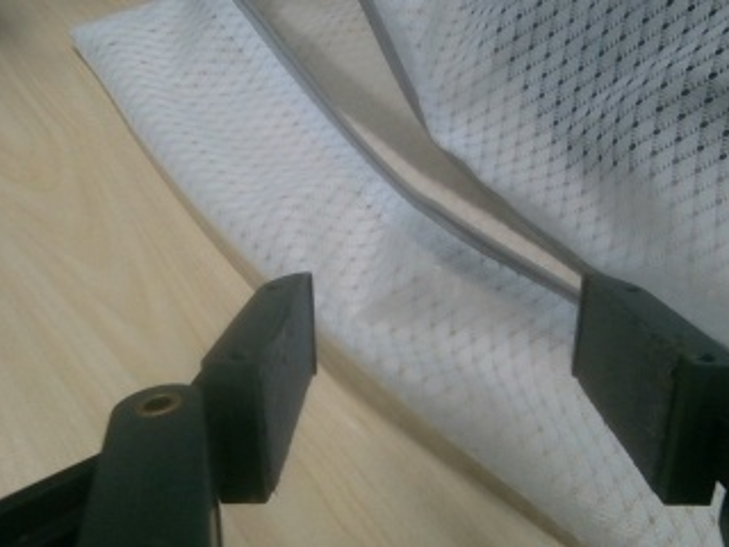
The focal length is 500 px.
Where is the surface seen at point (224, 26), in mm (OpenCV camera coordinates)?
(-65, -116, 236)

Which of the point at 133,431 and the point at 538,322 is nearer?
the point at 133,431

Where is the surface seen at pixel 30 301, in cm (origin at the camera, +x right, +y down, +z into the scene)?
(-11.4, 1.0, 17.8)

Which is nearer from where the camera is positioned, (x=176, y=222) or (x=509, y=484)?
(x=509, y=484)

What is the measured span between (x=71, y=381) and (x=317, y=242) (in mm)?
89

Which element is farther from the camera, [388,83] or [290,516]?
[388,83]

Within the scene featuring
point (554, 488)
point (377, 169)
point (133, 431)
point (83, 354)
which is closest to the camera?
point (133, 431)

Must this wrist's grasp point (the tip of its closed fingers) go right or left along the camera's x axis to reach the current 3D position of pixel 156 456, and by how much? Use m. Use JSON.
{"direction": "left", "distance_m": 0.041}

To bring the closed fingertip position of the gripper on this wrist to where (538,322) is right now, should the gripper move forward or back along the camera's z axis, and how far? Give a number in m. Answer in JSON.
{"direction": "forward", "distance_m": 0.041}

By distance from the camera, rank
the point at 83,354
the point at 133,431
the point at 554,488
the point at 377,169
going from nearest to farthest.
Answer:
the point at 133,431
the point at 554,488
the point at 83,354
the point at 377,169

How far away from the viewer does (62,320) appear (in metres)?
0.17

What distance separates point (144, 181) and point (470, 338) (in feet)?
0.46

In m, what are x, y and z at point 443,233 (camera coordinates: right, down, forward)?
(0.028, -0.014, 0.176)

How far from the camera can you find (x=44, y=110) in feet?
0.73

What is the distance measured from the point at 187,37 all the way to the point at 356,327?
0.17 meters

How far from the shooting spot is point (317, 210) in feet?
0.60

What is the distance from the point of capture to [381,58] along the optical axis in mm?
224

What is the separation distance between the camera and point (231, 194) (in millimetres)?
191

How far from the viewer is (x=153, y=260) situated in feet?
0.60

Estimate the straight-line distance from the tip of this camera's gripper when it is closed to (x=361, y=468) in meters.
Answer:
0.06

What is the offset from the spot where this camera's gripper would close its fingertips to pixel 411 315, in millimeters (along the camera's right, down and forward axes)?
(-2, 7, 50)

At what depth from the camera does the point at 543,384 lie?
14.4 cm

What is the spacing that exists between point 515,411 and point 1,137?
229 millimetres

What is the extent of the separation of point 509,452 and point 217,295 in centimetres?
10.7

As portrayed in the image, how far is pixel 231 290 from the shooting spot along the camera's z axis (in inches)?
6.86

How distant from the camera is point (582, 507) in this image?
13.1 centimetres

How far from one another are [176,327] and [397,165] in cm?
10.0
